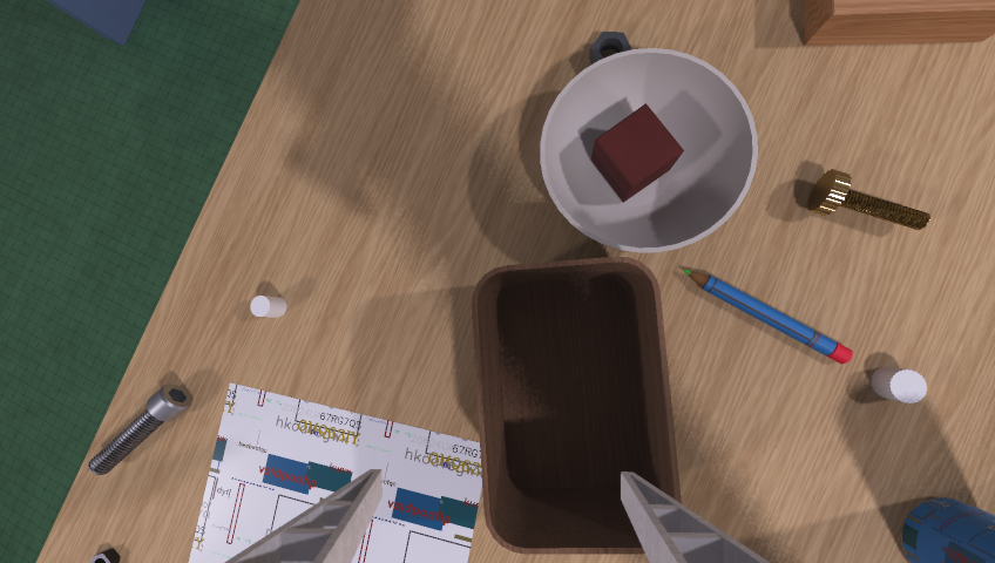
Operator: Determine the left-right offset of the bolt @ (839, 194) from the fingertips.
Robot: Right 21.2 cm
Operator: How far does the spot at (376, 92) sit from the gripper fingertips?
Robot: 32.6 cm
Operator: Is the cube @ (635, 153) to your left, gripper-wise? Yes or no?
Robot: No
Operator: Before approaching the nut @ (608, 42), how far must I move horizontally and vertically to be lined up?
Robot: Right 7.8 cm; up 22.2 cm
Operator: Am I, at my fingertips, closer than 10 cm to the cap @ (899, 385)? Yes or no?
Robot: No
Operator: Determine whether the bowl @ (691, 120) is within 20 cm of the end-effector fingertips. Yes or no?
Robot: No
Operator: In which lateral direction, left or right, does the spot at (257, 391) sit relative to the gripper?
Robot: Left
